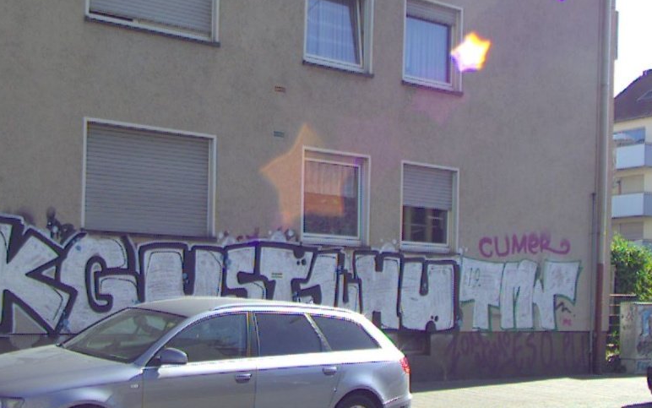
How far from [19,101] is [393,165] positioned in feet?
21.6

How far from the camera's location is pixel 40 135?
1054cm

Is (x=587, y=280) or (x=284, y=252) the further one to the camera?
(x=587, y=280)

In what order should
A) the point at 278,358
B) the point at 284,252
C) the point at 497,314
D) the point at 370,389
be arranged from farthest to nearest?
1. the point at 497,314
2. the point at 284,252
3. the point at 370,389
4. the point at 278,358

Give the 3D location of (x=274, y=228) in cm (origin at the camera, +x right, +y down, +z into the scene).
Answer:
(-82, 37, 1293)

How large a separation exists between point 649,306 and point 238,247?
10.2m

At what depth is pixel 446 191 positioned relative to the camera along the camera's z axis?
50.9 ft

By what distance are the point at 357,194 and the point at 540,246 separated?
14.9 ft

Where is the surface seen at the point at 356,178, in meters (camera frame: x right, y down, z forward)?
(0.46, -0.39, 14.20)

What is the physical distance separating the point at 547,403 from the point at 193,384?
6.90m

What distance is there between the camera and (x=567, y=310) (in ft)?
57.2

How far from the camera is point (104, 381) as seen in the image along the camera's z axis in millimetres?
6194

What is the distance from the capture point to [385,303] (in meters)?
14.3

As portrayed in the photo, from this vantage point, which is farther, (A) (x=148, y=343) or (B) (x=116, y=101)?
(B) (x=116, y=101)

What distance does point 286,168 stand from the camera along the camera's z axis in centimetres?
1312

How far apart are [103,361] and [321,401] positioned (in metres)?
2.24

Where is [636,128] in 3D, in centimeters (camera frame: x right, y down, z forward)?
(1844, -417, 5517)

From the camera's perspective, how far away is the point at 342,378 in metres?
7.76

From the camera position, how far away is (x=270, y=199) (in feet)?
42.3

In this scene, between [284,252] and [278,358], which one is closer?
[278,358]

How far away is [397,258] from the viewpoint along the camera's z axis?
14451mm

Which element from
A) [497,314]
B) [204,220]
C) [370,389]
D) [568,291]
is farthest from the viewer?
[568,291]

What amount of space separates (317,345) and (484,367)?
8.75m
